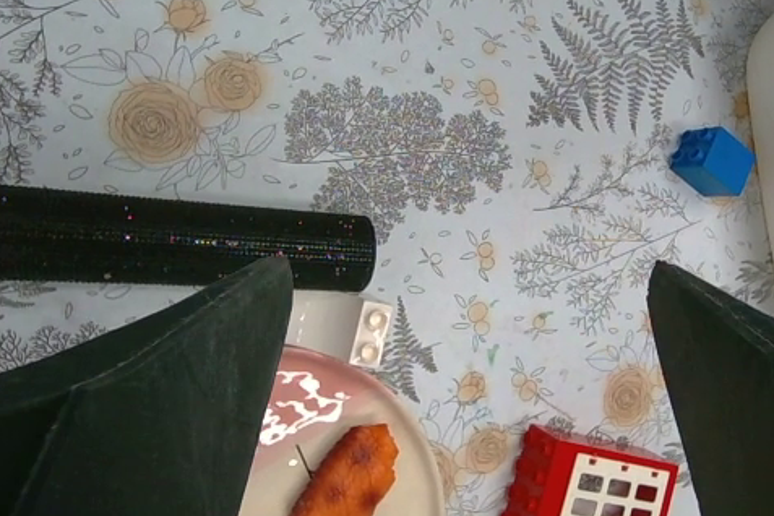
If the gripper slid straight sideways into the red block at pixel (x=588, y=500), which side of the red block at pixel (x=588, y=500), as the camera sees it, would not take the hit, left or right? right
If the image were displayed upside down on a monitor, which of the red block at pixel (x=588, y=500) or the blue block at pixel (x=709, y=159) would a viewer see further down the screen? the blue block
To stop the red block at pixel (x=588, y=500) from being pushed sideways into the blue block at pixel (x=709, y=159), which side of the red block at pixel (x=588, y=500) should a stopper go on, left or right, as the camera sees it? right
